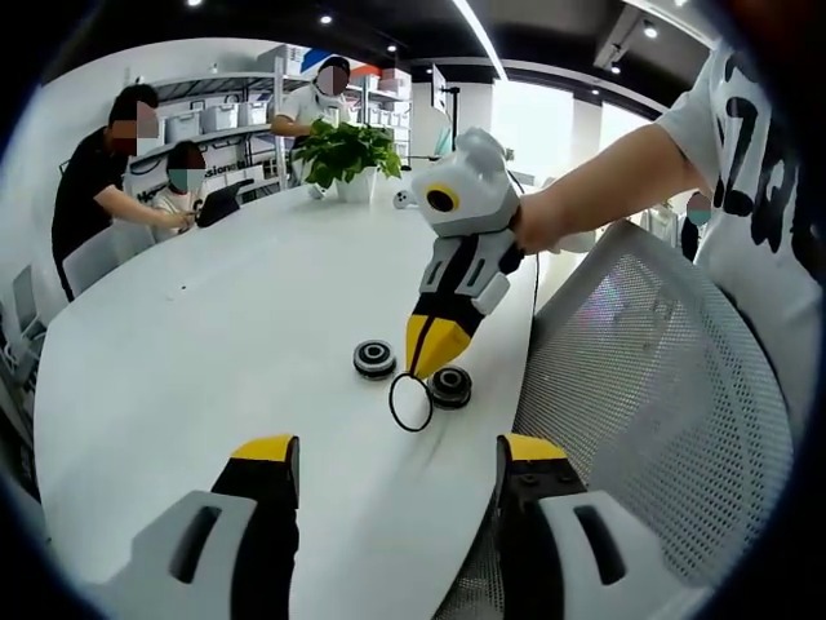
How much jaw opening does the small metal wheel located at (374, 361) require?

roughly 1.6 inches

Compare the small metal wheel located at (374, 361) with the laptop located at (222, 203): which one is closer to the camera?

the small metal wheel

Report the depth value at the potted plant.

Somewhere near 28.6 inches.

